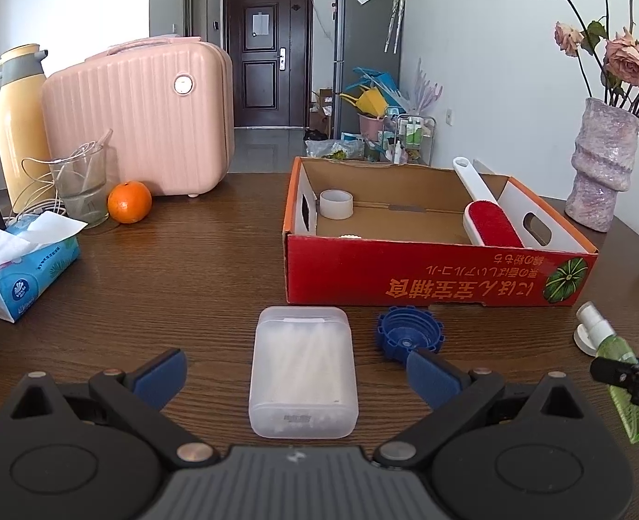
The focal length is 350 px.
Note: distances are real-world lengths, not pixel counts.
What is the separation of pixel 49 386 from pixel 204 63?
449mm

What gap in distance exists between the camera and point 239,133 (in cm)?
426.9

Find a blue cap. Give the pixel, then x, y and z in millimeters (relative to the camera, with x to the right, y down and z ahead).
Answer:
[411,333], at (75, 59, 272)

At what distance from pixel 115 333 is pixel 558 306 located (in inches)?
17.78

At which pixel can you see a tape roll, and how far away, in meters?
(335, 204), 0.448 meters

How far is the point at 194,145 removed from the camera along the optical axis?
1.483 feet

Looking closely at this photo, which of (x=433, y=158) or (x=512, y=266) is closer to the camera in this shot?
(x=512, y=266)

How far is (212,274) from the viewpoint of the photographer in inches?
13.56

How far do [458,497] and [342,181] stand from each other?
460 millimetres

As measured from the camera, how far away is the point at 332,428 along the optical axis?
19.2 cm

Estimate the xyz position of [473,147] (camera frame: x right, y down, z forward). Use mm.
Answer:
(742, -537, 1489)

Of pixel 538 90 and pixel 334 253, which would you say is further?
pixel 538 90

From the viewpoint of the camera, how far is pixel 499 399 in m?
0.082

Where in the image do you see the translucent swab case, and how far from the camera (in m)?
(303,374), 0.197 m

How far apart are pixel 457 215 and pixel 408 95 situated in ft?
7.602

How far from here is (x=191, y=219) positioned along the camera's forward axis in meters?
0.446

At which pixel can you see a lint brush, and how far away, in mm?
(488,212), 380 mm

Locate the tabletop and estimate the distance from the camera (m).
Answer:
(188,272), 0.344 m

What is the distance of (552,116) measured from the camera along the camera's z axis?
88.2cm

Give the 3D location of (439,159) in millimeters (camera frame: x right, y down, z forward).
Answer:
(712, -591, 1899)

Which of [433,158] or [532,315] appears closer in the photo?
[532,315]

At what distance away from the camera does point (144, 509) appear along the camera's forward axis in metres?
0.039
